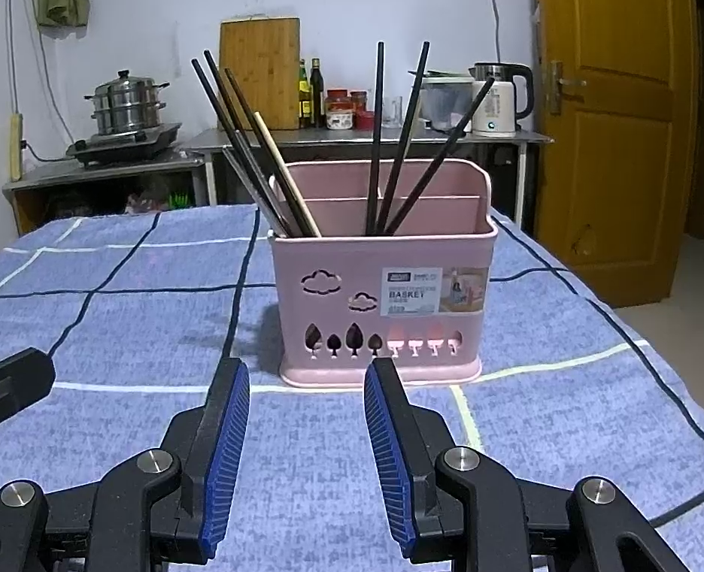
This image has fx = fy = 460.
Question: So which is further, the desk at pixel [126, 325] or the pink basket at pixel [382, 302]?
Answer: the desk

Question: So how far away from us is point [535, 49] in this picture? Don't use digits.
Answer: one hundred sixty-five centimetres

Question: Which has the larger distance to the camera, point [62, 537] or point [35, 3]?
Answer: point [35, 3]

Question: Point [430, 322] vs point [299, 142], which is nearer the lens?
Answer: point [430, 322]

Question: Quick one: point [25, 298] nearer the lens than point [92, 429]? Answer yes or no.
Answer: no

